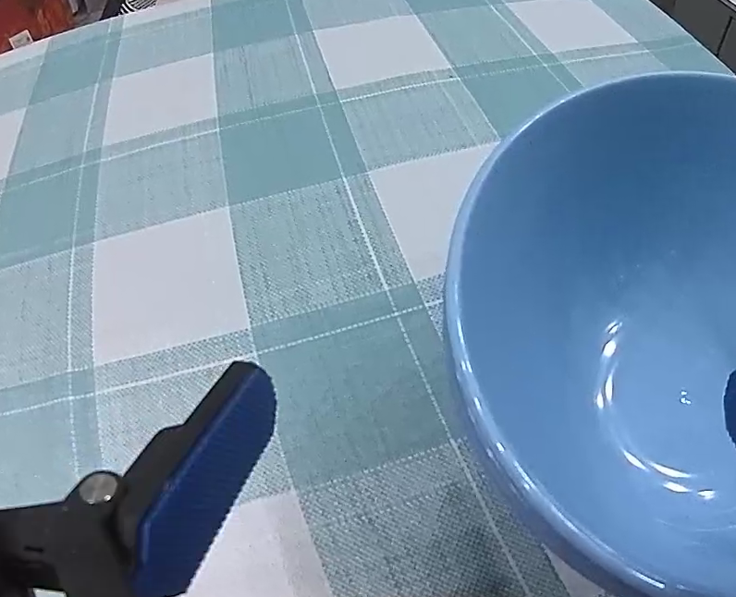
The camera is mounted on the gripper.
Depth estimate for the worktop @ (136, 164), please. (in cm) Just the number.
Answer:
30.2
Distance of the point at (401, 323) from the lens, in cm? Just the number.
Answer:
23.6
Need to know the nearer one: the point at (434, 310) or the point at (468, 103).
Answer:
point at (434, 310)
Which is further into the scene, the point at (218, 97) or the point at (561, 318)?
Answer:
point at (218, 97)
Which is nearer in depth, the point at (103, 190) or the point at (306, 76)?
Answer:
point at (103, 190)
